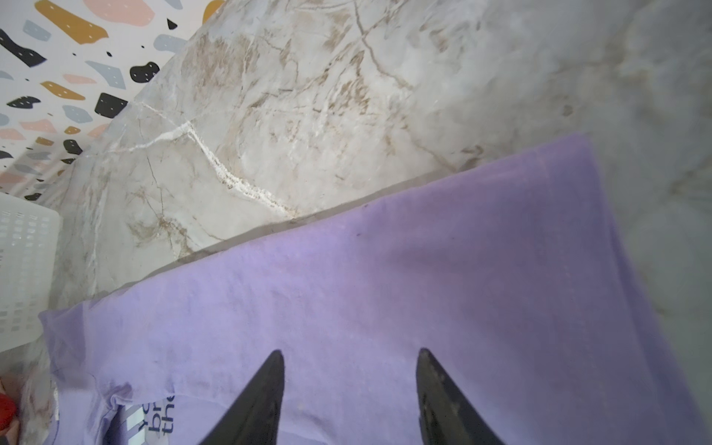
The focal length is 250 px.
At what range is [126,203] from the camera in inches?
12.43

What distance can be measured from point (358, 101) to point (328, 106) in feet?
0.078

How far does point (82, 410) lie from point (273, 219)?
0.332 m

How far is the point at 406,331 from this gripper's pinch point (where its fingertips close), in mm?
45

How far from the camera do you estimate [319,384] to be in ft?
0.481

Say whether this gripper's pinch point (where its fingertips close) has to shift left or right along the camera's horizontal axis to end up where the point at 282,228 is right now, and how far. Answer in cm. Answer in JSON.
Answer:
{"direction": "left", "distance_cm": 4.8}

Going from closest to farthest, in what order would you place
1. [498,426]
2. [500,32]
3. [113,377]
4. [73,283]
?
1. [498,426]
2. [500,32]
3. [113,377]
4. [73,283]

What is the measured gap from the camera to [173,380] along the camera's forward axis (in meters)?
0.209

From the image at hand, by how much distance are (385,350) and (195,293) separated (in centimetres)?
17.0

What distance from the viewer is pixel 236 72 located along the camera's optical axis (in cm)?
23.8

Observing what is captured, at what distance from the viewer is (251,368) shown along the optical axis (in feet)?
0.566

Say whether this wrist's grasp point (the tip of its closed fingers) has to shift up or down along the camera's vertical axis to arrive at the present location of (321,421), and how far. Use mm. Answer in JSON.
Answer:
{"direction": "down", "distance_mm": 58}

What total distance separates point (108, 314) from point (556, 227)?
1.330 feet

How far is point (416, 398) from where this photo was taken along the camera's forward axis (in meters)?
0.121

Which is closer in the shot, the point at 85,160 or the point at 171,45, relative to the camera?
the point at 171,45

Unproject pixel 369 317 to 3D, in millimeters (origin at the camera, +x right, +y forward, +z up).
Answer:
(10, 138, -50)

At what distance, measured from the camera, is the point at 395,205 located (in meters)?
0.137

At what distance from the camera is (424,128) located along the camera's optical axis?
0.139m

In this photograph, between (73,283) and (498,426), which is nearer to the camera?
(498,426)

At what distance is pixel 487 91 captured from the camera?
126mm

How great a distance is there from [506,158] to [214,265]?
0.691 ft

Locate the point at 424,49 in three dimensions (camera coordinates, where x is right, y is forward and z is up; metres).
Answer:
(0.043, 0.146, 0.093)

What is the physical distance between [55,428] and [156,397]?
0.852ft

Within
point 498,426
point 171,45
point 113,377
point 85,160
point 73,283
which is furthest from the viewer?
point 85,160

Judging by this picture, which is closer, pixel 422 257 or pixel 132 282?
pixel 422 257

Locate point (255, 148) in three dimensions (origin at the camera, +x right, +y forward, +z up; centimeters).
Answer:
(-7.9, 20.8, 5.6)

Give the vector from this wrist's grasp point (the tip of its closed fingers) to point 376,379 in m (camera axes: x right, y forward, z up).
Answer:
(0.015, 0.037, -0.028)
